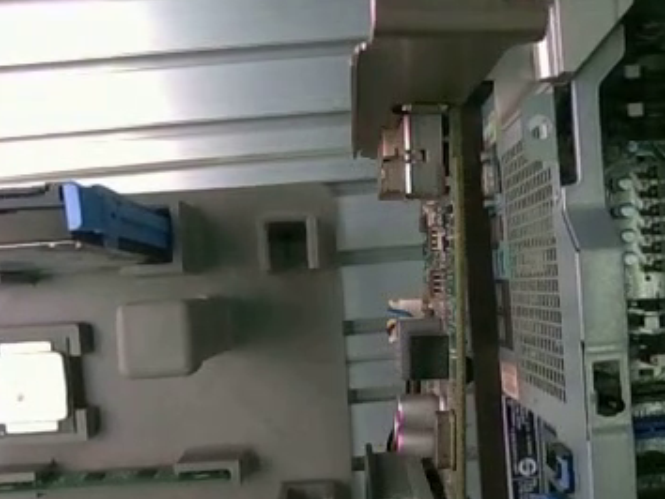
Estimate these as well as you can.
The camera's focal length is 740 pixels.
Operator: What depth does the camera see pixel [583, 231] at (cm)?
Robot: Pixel [583, 231] sits about 26.2 centimeters away.
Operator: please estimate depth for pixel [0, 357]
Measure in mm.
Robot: 409 millimeters from the camera.
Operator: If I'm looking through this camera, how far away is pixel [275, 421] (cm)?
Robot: Approximately 41.9 centimeters.
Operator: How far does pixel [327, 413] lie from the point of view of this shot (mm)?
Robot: It's about 418 millimeters away.
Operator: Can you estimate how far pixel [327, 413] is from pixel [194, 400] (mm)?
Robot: Straight line: 76 millimeters.
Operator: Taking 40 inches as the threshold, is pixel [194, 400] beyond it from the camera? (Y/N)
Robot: N
